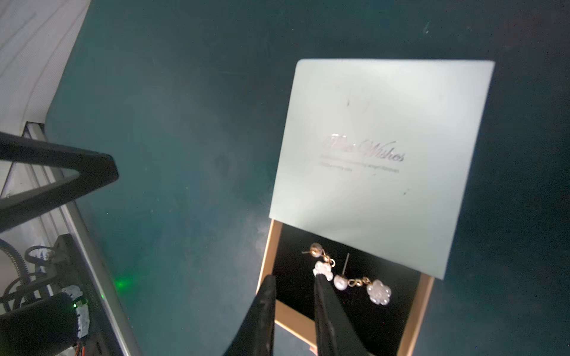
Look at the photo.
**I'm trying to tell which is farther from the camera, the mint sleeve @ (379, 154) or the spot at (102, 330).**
spot at (102, 330)

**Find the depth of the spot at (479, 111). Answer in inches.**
3.4

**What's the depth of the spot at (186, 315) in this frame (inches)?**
7.9

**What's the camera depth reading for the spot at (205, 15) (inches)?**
7.8

